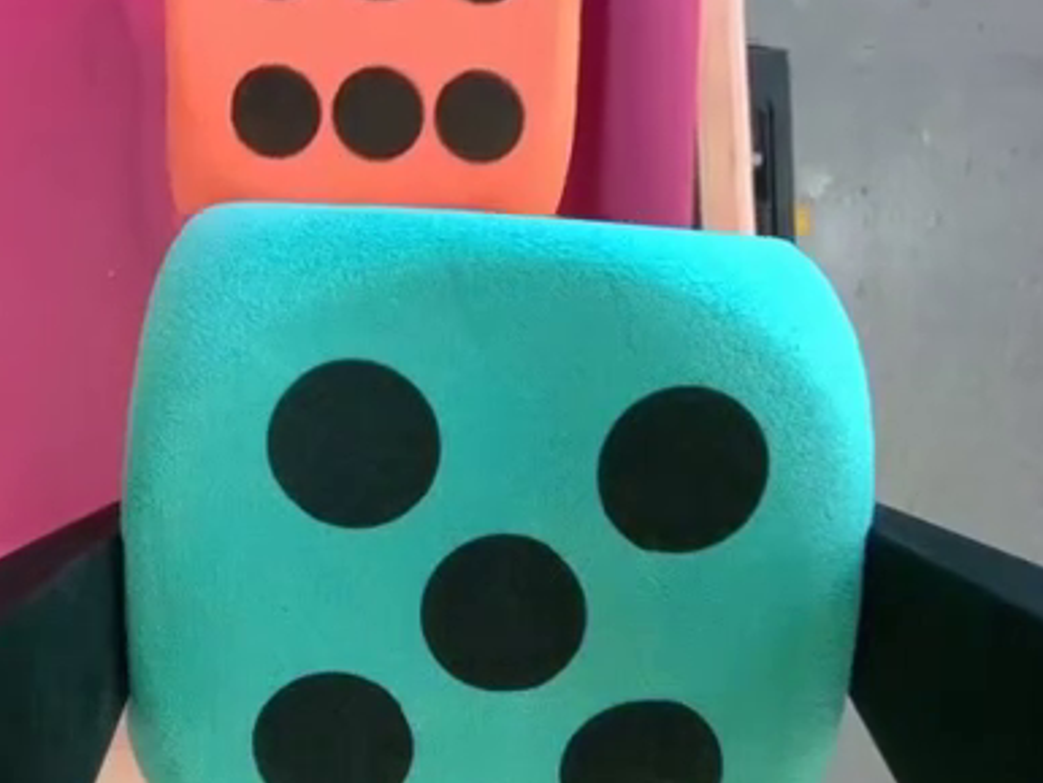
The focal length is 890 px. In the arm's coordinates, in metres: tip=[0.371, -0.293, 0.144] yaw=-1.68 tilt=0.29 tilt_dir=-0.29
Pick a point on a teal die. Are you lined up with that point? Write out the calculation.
Teal die: pixel (502, 456)
Going straight down, the gripper lands at: (500, 544)
Gap right in the image ~ -0.003 m
Gap up in the image ~ 0.014 m
Image right, in the arm's axes = (cos(yaw), sin(yaw)) = (cos(-1.68), sin(-1.68)) = (-0.109, -0.994)
Image up, in the arm's axes = (-sin(yaw), cos(yaw)) = (0.994, -0.109)
Move = gap right * image right + gap up * image up = -0.003 * (-0.109, -0.994) + 0.014 * (0.994, -0.109) = (0.014, 0.001) m
New position = tip + move = (0.371, -0.293) + (0.014, 0.001) = (0.385, -0.292) m
Distance to move = sqrt(0.014**2 + 0.001**2) = 0.014 m
Lined up (within 0.02 m)? 0.014 < 0.02, so yes
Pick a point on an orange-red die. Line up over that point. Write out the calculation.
Orange-red die: pixel (375, 28)
Going straight down, the gripper lands at: (500, 544)
Gap right in the image ~ -0.014 m
Gap up in the image ~ 0.081 m
Image right, in the arm's axes = (cos(yaw), sin(yaw)) = (cos(-1.68), sin(-1.68)) = (-0.109, -0.994)
Image up, in the arm's axes = (-sin(yaw), cos(yaw)) = (0.994, -0.109)
Move = gap right * image right + gap up * image up = -0.014 * (-0.109, -0.994) + 0.081 * (0.994, -0.109) = (0.082, 0.005) m
New position = tip + move = (0.371, -0.293) + (0.082, 0.005) = (0.453, -0.288) m
Distance to move = sqrt(0.082**2 + 0.005**2) = 0.082 m
Already lined up (within 0.02 m)? 0.082 >= 0.02, so no
